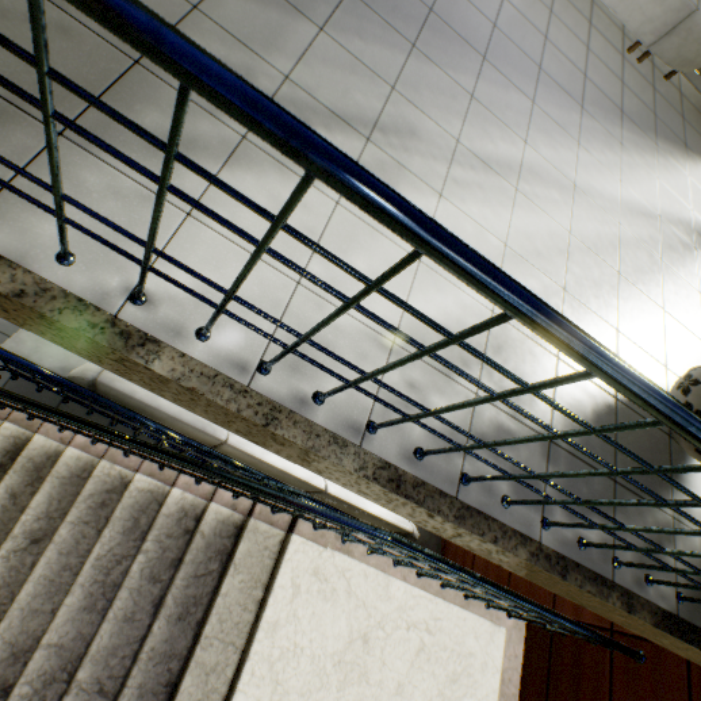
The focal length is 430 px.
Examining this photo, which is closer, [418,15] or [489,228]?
[489,228]

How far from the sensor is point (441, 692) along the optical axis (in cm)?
347

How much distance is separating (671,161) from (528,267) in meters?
2.95

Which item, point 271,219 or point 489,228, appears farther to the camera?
point 489,228

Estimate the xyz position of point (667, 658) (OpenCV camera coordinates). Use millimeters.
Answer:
(2134, 2078, 3142)

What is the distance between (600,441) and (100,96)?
2878 mm

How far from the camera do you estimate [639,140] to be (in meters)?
4.08

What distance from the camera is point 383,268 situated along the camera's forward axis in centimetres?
204

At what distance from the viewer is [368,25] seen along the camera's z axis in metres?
2.55

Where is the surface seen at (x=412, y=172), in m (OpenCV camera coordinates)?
(0.33, -0.97, 2.35)

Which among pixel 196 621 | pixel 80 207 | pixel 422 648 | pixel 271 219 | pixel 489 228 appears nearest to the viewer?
pixel 271 219

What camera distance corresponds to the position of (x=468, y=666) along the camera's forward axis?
3.65 m

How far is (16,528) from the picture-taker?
320cm

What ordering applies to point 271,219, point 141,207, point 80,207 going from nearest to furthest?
point 271,219, point 80,207, point 141,207

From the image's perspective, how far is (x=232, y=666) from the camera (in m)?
2.94

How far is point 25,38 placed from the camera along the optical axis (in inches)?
58.4

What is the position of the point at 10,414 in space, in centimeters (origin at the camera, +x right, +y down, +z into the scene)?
(-300, 56, 364)

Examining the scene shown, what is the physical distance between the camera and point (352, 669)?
3.17m

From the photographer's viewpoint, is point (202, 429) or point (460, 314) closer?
point (460, 314)

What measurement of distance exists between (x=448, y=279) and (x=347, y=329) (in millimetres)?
713

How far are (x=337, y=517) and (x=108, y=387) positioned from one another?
2.22 m

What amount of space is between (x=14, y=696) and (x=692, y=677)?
4364 millimetres

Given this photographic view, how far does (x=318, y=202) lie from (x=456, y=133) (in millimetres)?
1253
